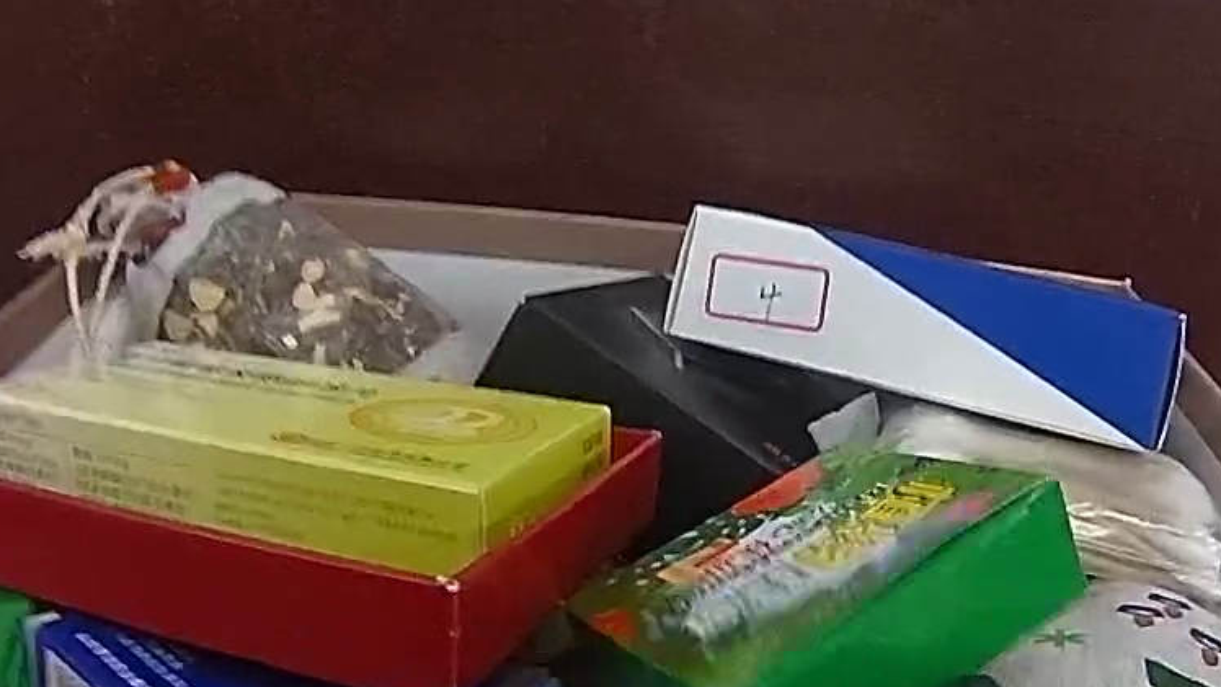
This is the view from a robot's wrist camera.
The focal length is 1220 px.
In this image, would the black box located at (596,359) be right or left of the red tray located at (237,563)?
right
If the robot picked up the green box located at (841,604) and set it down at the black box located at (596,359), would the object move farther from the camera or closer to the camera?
farther
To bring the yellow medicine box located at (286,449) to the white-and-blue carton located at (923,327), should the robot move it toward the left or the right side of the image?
right
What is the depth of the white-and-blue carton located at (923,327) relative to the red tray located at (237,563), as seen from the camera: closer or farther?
farther
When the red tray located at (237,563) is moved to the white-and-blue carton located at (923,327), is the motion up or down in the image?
up
